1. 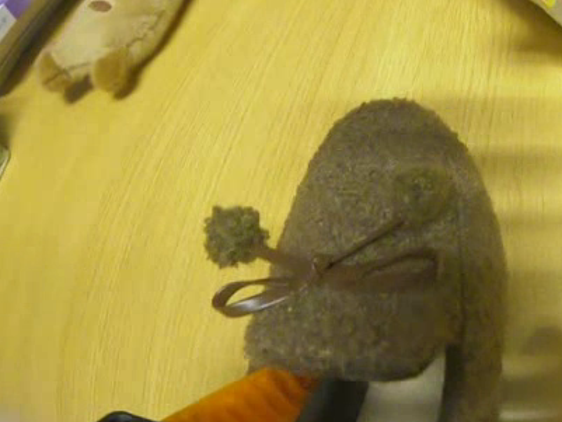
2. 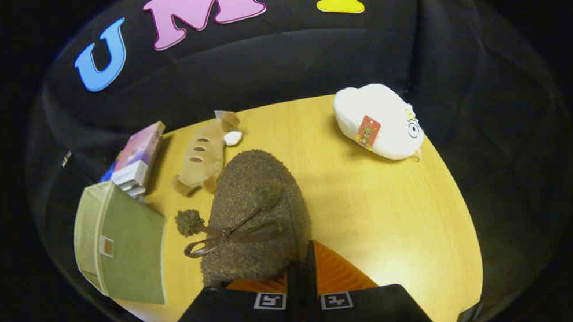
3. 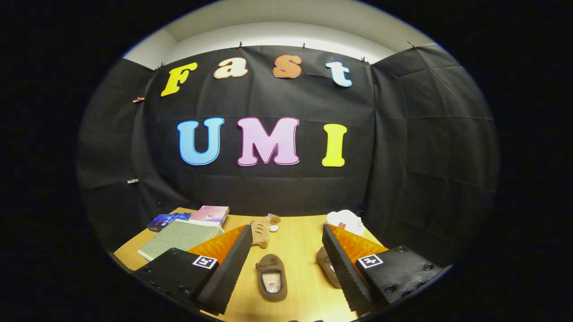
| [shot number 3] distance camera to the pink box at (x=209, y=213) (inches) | 23.6 |
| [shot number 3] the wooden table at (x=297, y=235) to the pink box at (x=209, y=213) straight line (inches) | 17.1 |
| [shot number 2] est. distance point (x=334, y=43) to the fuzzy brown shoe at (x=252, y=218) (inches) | 24.6 |
